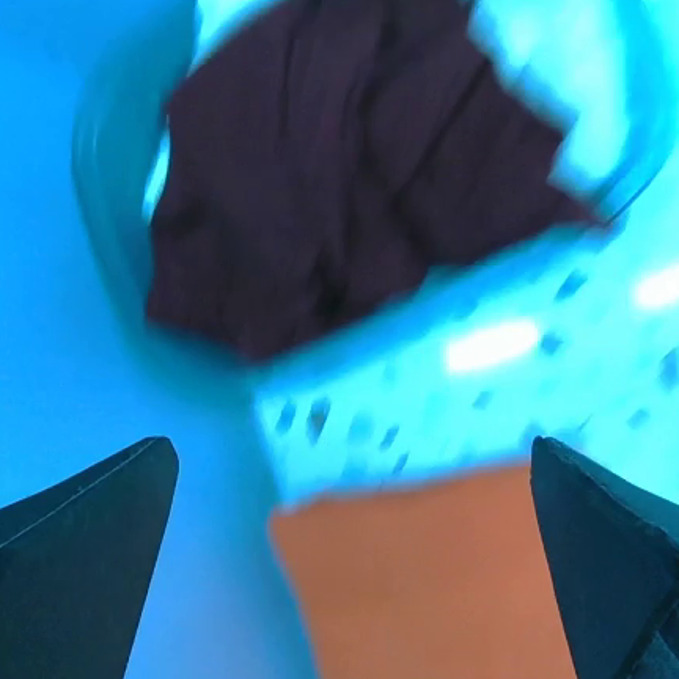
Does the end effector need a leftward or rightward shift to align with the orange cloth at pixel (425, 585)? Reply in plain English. Right, judging by the image.
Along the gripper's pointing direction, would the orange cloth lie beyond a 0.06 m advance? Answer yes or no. yes
